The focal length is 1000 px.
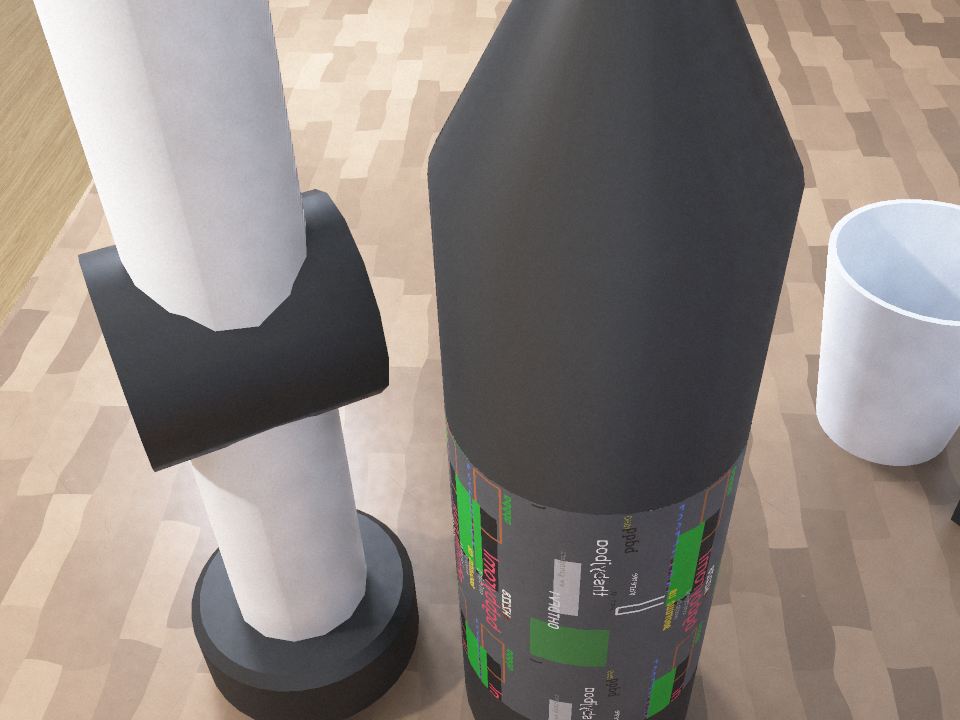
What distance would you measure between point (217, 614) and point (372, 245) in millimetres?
285

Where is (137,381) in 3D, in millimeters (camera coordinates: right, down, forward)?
(-89, 6, 261)

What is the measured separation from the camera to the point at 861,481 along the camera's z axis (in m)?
0.463

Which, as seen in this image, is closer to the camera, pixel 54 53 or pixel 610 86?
pixel 610 86

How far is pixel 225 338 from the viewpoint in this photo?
0.268 meters

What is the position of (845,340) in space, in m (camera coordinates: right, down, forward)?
(0.158, -0.008, 0.435)

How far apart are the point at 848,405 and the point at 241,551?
0.914 ft

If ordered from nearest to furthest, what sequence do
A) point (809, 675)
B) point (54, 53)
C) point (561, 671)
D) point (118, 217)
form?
point (54, 53)
point (118, 217)
point (561, 671)
point (809, 675)

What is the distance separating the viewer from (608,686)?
0.316 meters

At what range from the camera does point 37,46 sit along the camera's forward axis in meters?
2.630

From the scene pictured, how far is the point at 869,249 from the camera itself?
467 millimetres

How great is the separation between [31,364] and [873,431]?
428 mm

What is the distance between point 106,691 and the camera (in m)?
0.396

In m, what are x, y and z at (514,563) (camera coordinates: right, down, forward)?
(0.010, 0.058, 0.285)

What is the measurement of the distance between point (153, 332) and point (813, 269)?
1.393 feet

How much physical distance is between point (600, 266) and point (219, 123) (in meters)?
0.094

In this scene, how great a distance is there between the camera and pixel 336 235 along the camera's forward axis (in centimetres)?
28.1

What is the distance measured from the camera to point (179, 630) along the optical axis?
415 millimetres

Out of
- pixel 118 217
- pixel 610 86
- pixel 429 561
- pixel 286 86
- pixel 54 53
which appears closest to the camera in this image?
pixel 610 86

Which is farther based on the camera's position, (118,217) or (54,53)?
(118,217)

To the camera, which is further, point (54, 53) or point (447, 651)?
point (447, 651)

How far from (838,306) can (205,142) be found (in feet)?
0.973

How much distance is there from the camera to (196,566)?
17.28 inches
